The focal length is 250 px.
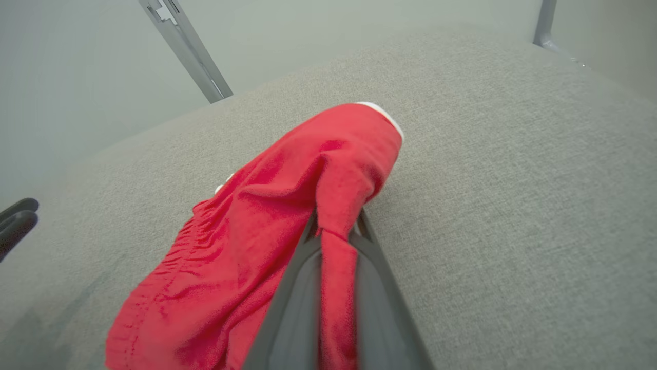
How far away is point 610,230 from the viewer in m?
0.131

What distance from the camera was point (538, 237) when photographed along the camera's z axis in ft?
0.457

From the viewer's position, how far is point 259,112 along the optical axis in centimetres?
32.0

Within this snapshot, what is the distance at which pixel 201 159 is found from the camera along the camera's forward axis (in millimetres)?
280

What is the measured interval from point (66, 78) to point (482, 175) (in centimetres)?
91.5

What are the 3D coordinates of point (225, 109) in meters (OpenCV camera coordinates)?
(-0.149, -0.108, 0.367)

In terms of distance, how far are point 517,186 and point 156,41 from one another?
30.51 inches

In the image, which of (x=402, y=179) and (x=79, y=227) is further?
(x=79, y=227)

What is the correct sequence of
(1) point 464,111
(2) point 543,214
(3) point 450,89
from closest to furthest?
1. (2) point 543,214
2. (1) point 464,111
3. (3) point 450,89

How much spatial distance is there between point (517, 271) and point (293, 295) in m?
0.130

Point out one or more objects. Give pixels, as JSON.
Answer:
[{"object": "cloth", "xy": [231, 242]}]

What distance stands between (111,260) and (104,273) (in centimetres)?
1.2

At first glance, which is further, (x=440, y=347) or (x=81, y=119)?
(x=81, y=119)

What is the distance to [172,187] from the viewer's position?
0.260 m

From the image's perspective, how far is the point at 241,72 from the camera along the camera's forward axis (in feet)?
2.264

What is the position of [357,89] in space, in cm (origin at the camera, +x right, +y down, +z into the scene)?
(3.4, -10.8, 29.1)

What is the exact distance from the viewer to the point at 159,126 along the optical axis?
15.94 inches

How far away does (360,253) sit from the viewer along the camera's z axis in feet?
0.250
